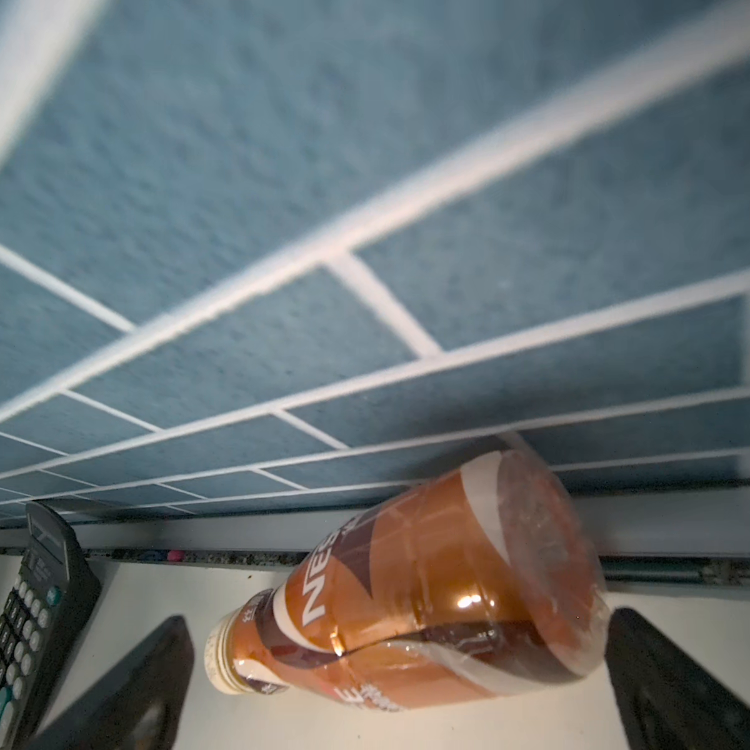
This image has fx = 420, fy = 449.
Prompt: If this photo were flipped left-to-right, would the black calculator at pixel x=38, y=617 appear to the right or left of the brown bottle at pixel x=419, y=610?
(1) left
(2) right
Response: 2

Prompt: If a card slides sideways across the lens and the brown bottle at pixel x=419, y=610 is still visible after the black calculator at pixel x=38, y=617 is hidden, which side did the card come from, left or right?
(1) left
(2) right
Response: 1

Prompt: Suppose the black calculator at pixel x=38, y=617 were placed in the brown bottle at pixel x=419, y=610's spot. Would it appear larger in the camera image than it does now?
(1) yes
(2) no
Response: 1

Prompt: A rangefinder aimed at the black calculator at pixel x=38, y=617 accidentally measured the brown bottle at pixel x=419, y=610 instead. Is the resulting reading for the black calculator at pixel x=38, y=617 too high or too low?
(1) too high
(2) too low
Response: 2

